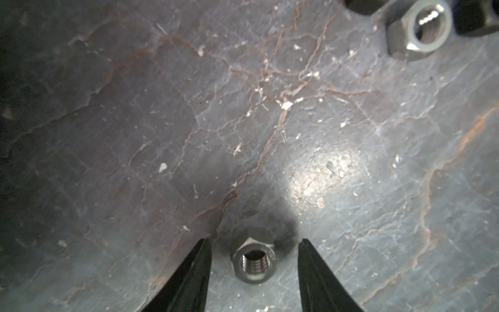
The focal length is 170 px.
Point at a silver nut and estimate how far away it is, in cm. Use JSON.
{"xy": [253, 258], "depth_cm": 9.8}
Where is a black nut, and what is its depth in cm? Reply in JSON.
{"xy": [362, 10], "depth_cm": 8.1}
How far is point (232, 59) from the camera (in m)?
0.09
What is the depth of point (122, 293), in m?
0.10
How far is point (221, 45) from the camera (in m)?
0.08
